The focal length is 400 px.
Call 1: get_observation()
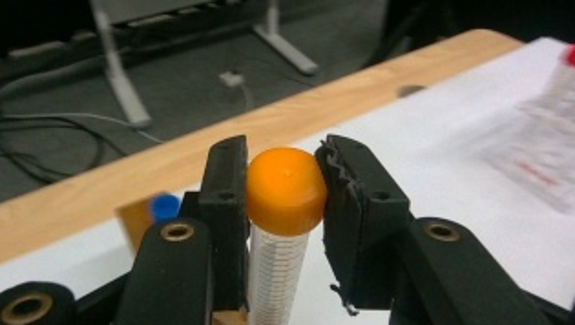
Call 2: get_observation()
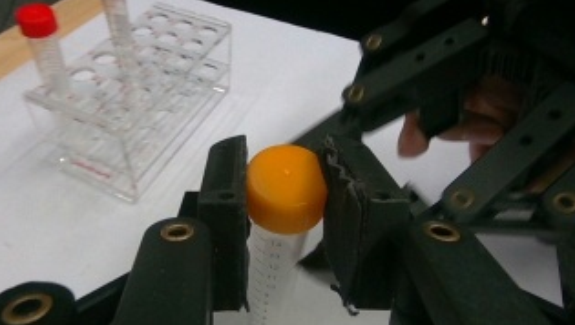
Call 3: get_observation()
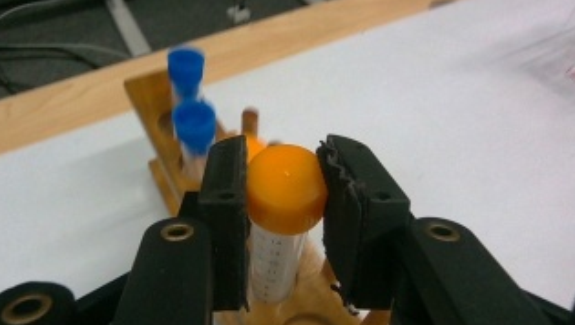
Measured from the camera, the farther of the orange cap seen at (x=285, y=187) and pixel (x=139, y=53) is pixel (x=139, y=53).
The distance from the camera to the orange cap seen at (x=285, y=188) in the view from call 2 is 96 mm.
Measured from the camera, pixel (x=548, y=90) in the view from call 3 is 370 mm away.
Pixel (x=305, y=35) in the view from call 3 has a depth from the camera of 441 mm.
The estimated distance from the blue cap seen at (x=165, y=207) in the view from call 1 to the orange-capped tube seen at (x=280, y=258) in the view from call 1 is 119 mm.
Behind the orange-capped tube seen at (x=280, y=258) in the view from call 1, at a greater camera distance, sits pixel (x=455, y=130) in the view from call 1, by 355 mm.
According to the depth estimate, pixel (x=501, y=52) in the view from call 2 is 140 mm from the camera.
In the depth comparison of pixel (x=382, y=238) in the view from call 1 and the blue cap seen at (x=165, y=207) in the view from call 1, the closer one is pixel (x=382, y=238) in the view from call 1.
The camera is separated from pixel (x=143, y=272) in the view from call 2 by 60 mm.
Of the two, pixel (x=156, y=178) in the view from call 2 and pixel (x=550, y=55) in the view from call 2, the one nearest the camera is pixel (x=550, y=55) in the view from call 2.
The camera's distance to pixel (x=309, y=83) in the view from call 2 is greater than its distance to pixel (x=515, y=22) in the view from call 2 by 278 mm.
